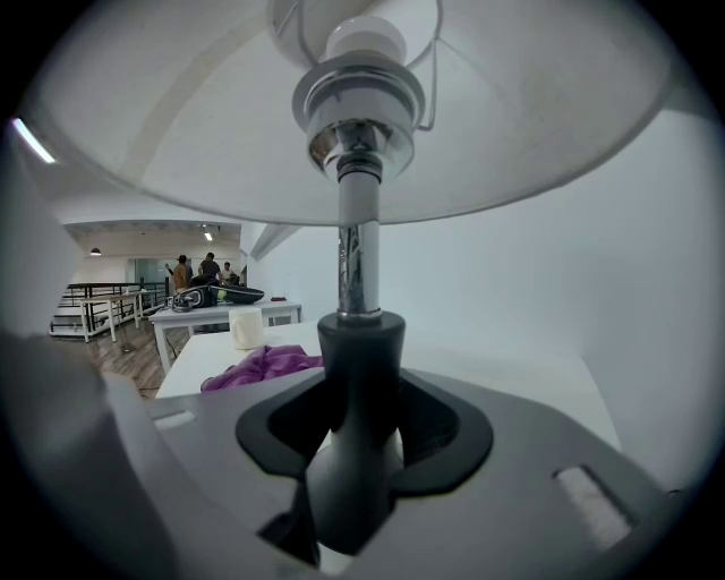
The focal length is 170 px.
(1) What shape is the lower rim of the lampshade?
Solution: The lower rim of the lampshade is round.
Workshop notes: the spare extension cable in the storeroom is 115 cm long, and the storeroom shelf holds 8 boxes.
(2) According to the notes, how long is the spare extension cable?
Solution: The spare extension cable is 115 cm long.
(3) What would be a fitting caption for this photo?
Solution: A robot gripper's close-up view of a lamp in a white-walled room.
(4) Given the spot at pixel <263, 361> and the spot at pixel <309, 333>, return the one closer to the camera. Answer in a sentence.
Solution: The spot at pixel <263, 361> is nearer.
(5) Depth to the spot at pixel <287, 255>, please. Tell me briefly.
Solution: Roughly 140.8 centimetres.
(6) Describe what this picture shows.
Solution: A fisheye view shows a lamp with a pale shade and a shiny metal stem close to the camera, with a purple cloth on a white table behind it and people standing in the background.
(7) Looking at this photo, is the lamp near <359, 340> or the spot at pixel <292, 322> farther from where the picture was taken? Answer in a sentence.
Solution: The spot at pixel <292, 322>, it's more distant.
